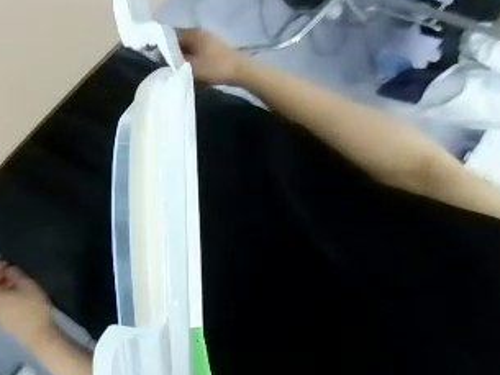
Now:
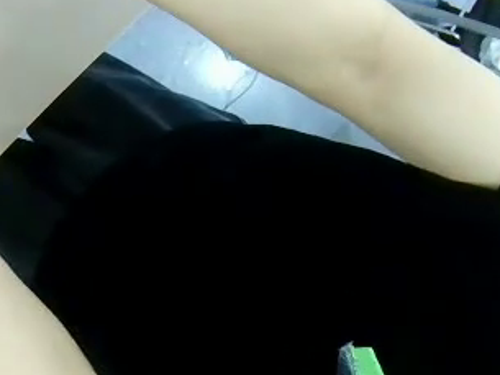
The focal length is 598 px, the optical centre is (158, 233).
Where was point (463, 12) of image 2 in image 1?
[443, 5]
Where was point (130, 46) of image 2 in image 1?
hidden
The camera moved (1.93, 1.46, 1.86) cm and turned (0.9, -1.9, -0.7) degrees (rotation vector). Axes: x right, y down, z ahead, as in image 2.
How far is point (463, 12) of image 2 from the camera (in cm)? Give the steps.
In image 1: (443, 5)
Lens distortion: too large to triangulate
Estimated depth ≈ 263.8 cm
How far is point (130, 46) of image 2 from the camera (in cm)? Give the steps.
In image 1: hidden, so can't triangulate
Estimated depth ≈ 168.6 cm
